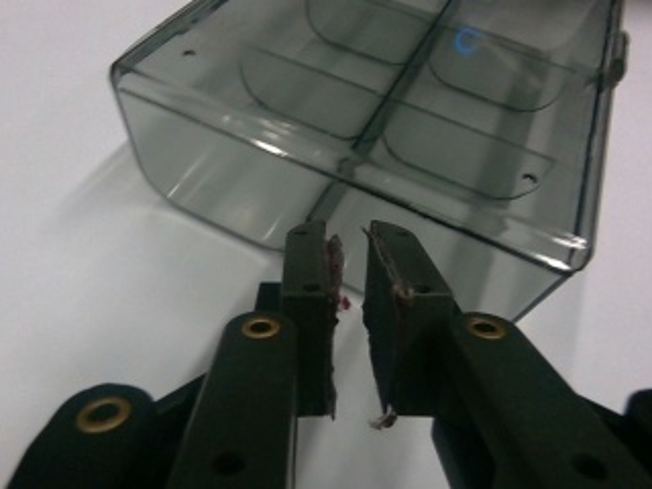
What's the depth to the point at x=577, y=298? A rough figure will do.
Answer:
approximately 0.15 m
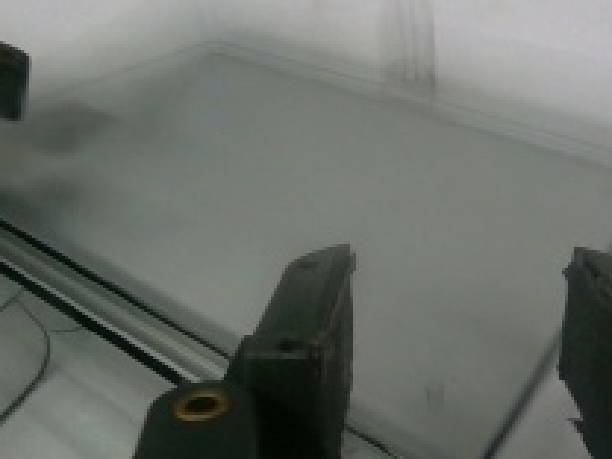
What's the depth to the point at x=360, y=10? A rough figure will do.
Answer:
approximately 0.26 m
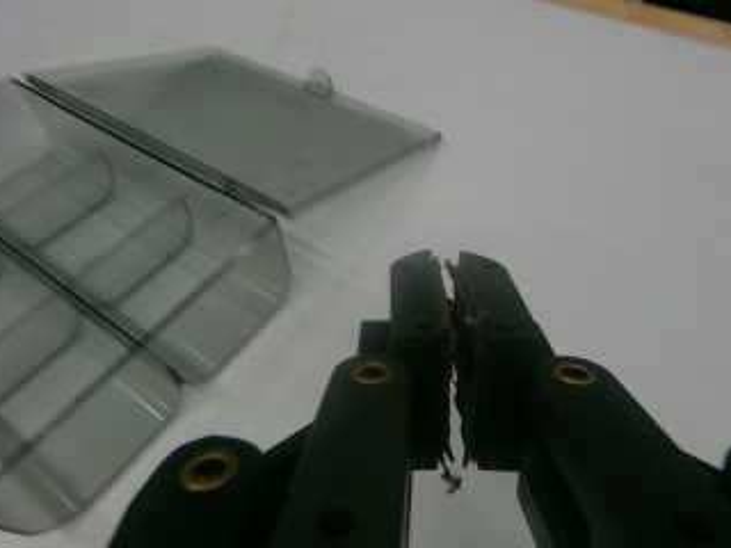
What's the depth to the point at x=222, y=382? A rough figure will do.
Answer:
approximately 0.20 m
